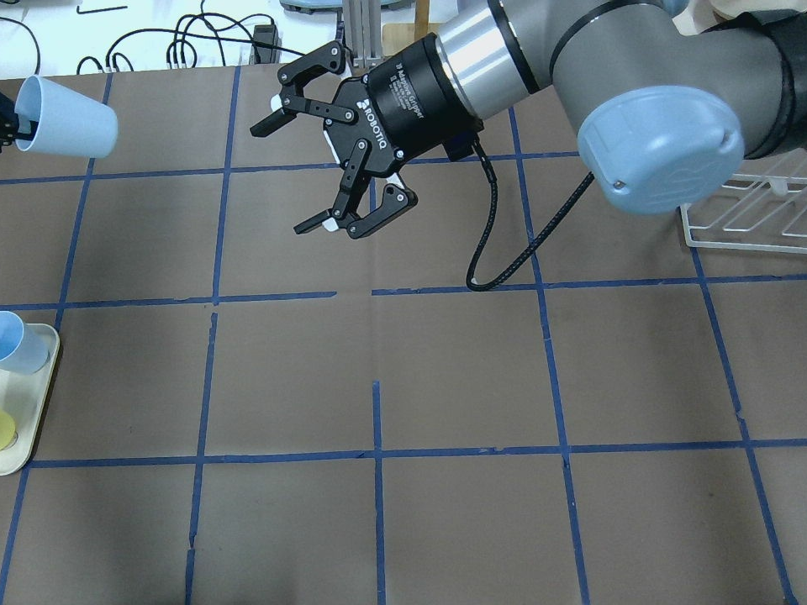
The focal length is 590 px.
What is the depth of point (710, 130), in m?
0.30
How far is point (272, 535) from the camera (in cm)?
74.8
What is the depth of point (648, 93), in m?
0.31
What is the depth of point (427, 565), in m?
0.72
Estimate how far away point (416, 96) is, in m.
0.42
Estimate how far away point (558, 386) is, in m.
0.81
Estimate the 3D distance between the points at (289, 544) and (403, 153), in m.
0.53
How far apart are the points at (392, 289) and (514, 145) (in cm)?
33.6
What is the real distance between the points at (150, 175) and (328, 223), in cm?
62.1
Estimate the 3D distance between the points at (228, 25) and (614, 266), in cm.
91.3
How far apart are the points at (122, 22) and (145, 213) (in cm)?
58.1
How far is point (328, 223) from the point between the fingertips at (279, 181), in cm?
6.2
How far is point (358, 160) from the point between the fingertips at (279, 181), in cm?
8.5
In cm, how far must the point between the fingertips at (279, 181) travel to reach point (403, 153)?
12.0
